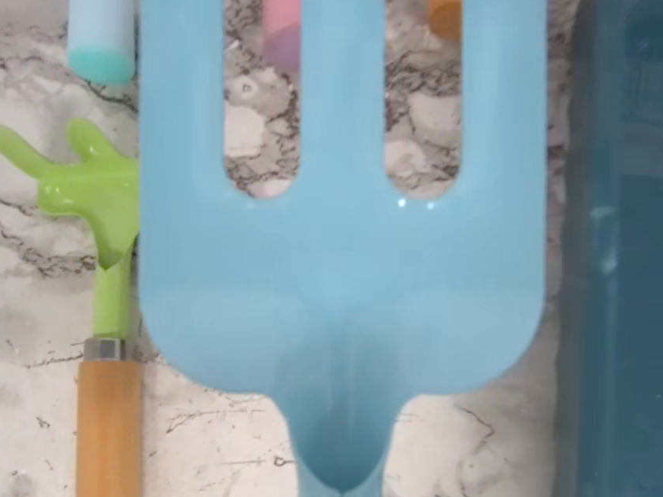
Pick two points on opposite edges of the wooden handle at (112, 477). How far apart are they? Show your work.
Real size: about 2.2 cm
Opposite edges: (75, 476), (139, 478)
Size in the image = sqrt((139 - 75)^2 + (478 - 476)^2) = 64 px
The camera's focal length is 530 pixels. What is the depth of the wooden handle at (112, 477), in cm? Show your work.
Distance from the camera = focal length * real size / size in the image = 530 * 2.2 / 64 = 18.2 cm
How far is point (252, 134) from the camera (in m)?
0.221
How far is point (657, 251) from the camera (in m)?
0.198
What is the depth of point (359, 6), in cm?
8.9
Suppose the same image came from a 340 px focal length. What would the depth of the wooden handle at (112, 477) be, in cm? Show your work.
Distance from the camera = focal length * real size / size in the image = 340 * 2.2 / 64 = 11.7 cm
